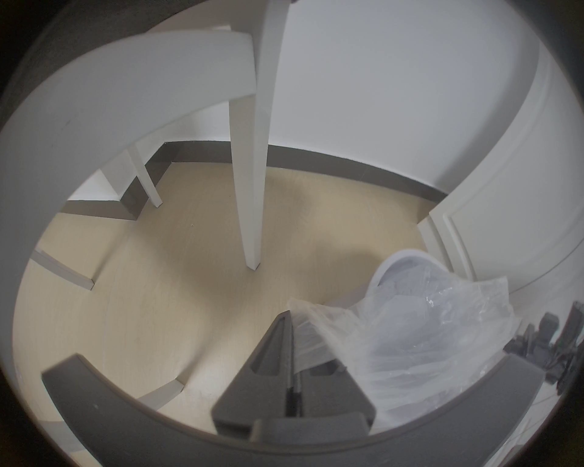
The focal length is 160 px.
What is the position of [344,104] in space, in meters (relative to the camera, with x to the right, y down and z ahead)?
(0.164, -0.398, 0.383)

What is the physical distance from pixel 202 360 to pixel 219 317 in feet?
0.338

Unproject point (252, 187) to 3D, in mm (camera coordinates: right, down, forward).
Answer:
(-40, -50, 161)

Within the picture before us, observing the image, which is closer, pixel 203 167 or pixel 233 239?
pixel 233 239

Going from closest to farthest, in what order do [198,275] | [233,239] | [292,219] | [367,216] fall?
[198,275], [233,239], [292,219], [367,216]

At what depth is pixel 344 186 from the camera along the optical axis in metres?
0.613

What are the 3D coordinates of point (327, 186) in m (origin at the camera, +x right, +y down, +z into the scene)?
(0.143, -0.187, 0.590)

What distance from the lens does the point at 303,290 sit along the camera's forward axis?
37.0cm

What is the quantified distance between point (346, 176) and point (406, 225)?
13.19 inches

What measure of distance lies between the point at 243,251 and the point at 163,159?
484 millimetres

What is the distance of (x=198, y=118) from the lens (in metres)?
0.390

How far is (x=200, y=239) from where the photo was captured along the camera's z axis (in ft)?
1.255

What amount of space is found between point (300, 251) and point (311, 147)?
0.375m

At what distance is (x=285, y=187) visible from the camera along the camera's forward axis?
54.0 centimetres

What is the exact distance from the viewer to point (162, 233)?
1.191ft

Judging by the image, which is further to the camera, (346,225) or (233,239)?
(346,225)

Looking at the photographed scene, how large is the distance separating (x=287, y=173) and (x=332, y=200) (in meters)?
0.199

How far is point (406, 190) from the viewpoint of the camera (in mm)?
685

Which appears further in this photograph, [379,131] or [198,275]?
[379,131]

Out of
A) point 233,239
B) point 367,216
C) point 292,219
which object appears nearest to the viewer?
point 233,239

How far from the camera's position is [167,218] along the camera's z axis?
0.388 m

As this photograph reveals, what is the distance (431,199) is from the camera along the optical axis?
0.736m

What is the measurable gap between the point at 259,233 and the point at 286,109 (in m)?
0.407
